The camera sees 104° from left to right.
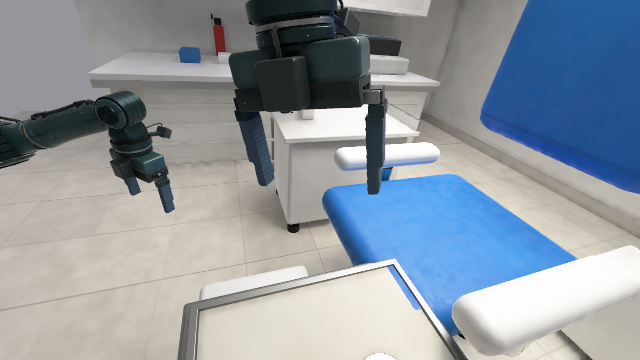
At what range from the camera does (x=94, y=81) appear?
199.3cm

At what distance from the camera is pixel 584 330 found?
133.1 centimetres

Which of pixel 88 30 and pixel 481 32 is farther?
pixel 481 32

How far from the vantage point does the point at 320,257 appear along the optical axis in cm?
179.1

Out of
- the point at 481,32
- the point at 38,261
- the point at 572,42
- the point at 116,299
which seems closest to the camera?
the point at 572,42

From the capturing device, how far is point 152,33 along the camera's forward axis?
9.486 ft

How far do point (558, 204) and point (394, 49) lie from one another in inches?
99.34

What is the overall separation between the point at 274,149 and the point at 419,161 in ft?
4.18

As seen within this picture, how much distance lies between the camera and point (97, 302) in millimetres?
1392

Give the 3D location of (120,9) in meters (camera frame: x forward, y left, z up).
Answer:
(2.704, 2.136, 1.825)

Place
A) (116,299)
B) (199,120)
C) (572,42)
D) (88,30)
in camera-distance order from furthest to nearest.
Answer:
(88,30)
(199,120)
(116,299)
(572,42)

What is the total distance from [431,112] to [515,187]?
215.9cm

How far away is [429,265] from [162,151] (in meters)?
2.65

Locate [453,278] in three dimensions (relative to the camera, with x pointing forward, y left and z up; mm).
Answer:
(749, -396, -292)

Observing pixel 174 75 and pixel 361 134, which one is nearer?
pixel 361 134

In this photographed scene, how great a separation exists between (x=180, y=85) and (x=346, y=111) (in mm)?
1458

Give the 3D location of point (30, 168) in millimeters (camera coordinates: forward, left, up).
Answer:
(2372, 2719, 108)

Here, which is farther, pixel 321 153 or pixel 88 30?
pixel 88 30

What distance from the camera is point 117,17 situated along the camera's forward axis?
8.956 feet

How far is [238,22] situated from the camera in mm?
3088

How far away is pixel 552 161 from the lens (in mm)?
2908

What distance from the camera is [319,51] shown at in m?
0.18

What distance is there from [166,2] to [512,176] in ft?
14.77
